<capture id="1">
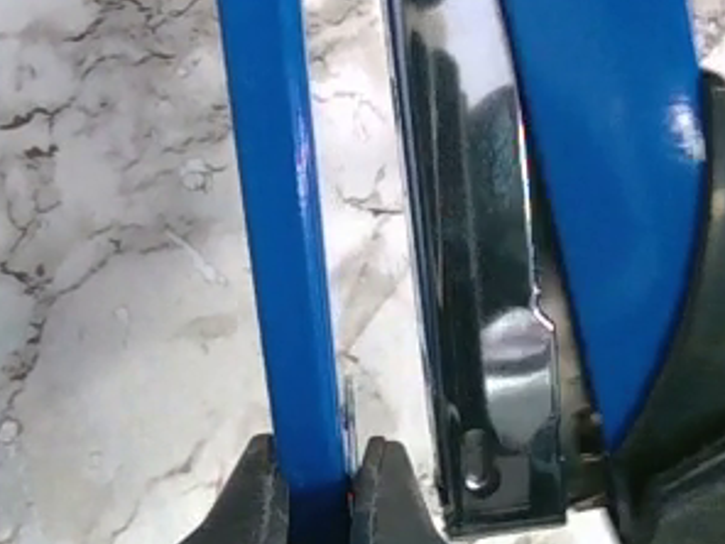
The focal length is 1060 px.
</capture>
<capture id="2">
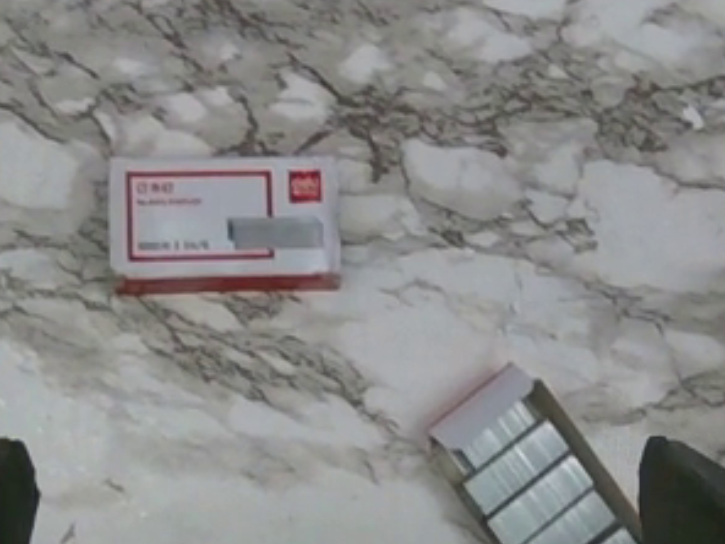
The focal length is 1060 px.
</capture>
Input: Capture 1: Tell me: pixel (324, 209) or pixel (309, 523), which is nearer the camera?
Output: That would be pixel (309, 523).
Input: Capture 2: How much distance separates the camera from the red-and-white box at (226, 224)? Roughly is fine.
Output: Depth: 32 cm.
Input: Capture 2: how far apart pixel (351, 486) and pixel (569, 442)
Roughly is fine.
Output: 7 cm or so.
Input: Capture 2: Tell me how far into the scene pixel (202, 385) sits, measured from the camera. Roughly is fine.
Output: Pixel (202, 385) sits about 32 cm away.
